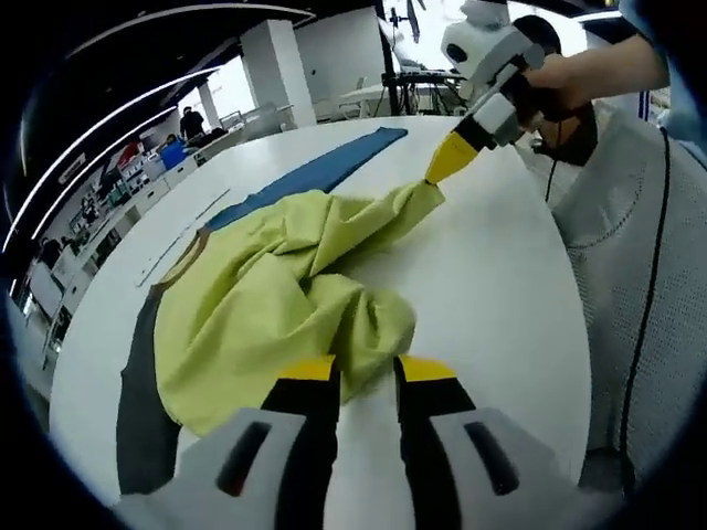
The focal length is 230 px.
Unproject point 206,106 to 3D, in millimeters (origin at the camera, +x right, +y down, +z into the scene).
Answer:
(-4044, -3892, 3954)

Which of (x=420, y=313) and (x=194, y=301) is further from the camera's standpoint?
(x=194, y=301)

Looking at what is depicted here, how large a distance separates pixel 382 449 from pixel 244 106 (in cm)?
582.1

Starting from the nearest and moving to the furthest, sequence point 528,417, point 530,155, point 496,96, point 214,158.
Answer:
point 528,417 < point 496,96 < point 530,155 < point 214,158

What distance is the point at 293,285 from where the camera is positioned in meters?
0.146

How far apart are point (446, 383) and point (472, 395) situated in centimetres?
5.0

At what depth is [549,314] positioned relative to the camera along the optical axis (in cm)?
12.7

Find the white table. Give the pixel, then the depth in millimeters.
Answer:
(497, 287), 154 millimeters

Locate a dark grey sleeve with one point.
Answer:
[138, 409]

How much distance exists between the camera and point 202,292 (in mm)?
206

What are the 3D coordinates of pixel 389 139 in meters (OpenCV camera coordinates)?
(0.051, -0.240, 0.426)

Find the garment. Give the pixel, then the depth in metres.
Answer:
(254,309), 0.137 metres

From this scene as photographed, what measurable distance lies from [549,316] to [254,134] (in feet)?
9.733

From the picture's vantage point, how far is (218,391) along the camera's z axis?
12.7 centimetres

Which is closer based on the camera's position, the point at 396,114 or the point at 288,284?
the point at 288,284

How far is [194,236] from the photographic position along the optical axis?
305mm

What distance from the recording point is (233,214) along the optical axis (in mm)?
316

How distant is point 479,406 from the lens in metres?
0.101

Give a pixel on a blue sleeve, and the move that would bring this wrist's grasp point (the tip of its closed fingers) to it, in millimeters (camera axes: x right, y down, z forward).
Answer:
[320,171], offset (-70, -196, 242)

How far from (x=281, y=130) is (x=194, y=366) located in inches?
107.50

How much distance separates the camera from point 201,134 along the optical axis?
286.8 cm
